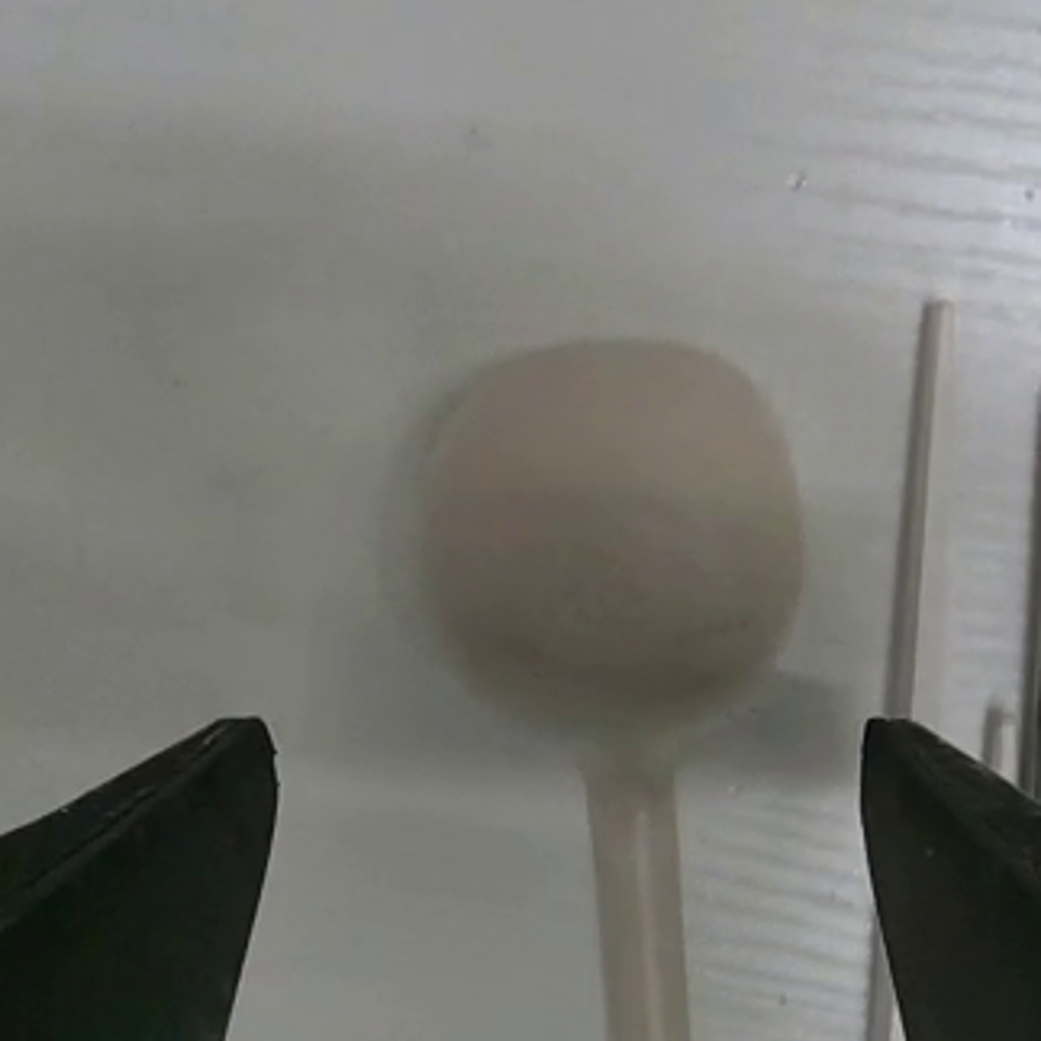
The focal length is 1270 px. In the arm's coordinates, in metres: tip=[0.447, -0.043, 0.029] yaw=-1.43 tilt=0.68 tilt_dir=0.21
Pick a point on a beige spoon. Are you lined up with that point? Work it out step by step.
Beige spoon: pixel (617, 536)
Where the gripper would land, going straight down: (564, 719)
Offset right in the picture ≈ 0.006 m
Offset up in the picture ≈ 0.023 m
Picture right, in the arm's axes = (cos(yaw), sin(yaw)) = (cos(-1.43), sin(-1.43)) = (0.140, -0.990)
Picture up, in the arm's axes = (-sin(yaw), cos(yaw)) = (0.990, 0.140)
Move = offset right × picture right + offset up × picture up = 0.006 × (0.140, -0.990) + 0.023 × (0.990, 0.140) = (0.024, -0.003) m
Goal = tip + move = (0.447, -0.043) + (0.024, -0.003) = (0.471, -0.046) m
Distance to move = √(0.024² + (-0.003)²) = 0.024 m
Lined up (within 0.02 m)? 0.024 ≥ 0.02, so no
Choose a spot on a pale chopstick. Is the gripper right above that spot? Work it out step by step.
Pale chopstick: pixel (923, 562)
Where the gripper would land, going straight down: (564, 719)
Offset right in the picture ≈ 0.043 m
Offset up in the picture ≈ 0.020 m
Picture right, in the arm's axes = (cos(yaw), sin(yaw)) = (cos(-1.43), sin(-1.43)) = (0.140, -0.990)
Picture up, in the arm's axes = (-sin(yaw), cos(yaw)) = (0.990, 0.140)
Move = offset right × picture right + offset up × picture up = 0.043 × (0.140, -0.990) + 0.020 × (0.990, 0.140) = (0.026, -0.040) m
Goal = tip + move = (0.447, -0.043) + (0.026, -0.040) = (0.473, -0.083) m
Distance to move = √(0.026² + (-0.040)²) = 0.048 m
Lined up (within 0.02 m)? 0.048 ≥ 0.02, so no
